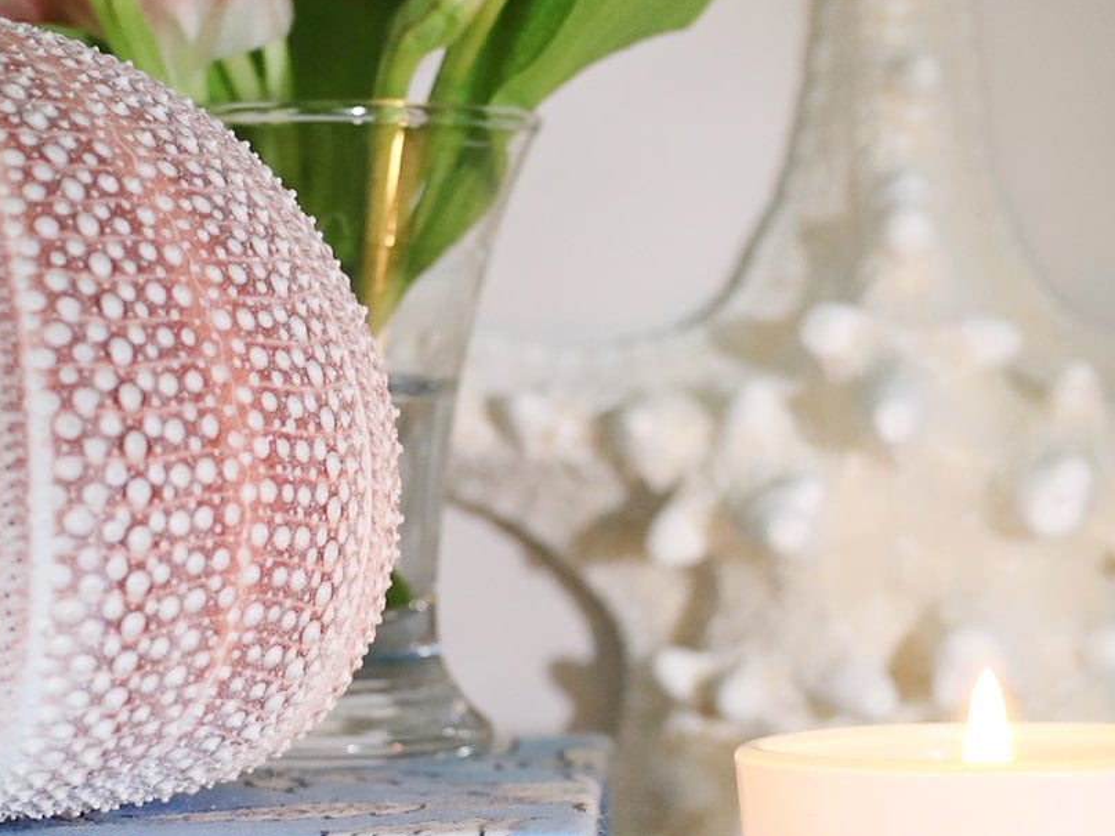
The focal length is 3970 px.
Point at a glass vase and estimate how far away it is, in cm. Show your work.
Position in the image: (420, 324)
Edge pixels: (398, 102), (409, 755)
Span in the image = √((409 − 398)² + (755 − 102)²) = 653 px
Actual span ≈ 8.0 cm
Distance = focal length × actual span / span in the image = 3970 × 8.0 / 653 = 48.6 cm
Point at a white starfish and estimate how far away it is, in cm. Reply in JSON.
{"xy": [951, 453], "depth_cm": 53.9}
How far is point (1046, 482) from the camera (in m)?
0.526
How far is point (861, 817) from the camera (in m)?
0.423
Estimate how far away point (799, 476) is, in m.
0.533
